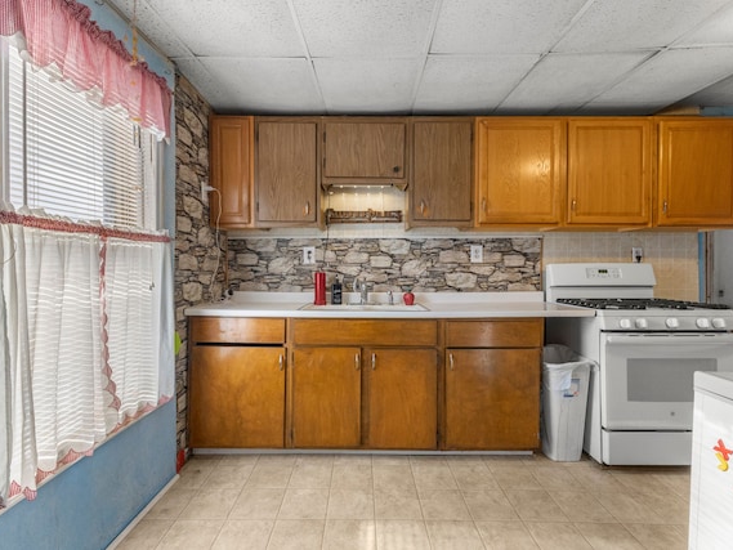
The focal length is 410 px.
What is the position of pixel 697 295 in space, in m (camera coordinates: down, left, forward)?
(0.16, -2.56, 3.16)

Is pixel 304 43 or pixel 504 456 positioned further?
pixel 504 456

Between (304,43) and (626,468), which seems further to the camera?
(626,468)

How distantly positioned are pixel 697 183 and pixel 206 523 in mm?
3655

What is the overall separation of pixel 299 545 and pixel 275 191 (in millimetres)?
2095

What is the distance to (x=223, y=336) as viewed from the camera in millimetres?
2554

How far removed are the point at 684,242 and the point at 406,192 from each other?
2.22m

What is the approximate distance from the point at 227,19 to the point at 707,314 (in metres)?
3.08

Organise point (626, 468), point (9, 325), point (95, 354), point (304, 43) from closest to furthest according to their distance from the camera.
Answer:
point (9, 325), point (95, 354), point (304, 43), point (626, 468)

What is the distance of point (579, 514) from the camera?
79.6 inches

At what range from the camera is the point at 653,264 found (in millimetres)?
3189

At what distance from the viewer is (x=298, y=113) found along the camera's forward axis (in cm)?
295

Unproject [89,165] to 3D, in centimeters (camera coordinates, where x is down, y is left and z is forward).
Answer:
(-44, 112, 164)

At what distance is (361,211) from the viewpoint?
10.3 feet

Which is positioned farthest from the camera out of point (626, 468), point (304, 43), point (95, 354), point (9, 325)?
point (626, 468)

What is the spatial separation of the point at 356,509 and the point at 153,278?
5.05 feet

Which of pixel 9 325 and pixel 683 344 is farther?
pixel 683 344

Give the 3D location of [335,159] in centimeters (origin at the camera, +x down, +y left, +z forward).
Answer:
(-82, 22, 286)

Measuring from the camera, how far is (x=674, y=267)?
3.18m

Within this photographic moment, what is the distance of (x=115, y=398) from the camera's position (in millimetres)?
1718

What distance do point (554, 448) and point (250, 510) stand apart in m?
1.84

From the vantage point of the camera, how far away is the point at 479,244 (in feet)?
10.5

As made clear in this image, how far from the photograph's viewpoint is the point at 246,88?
2.58 metres
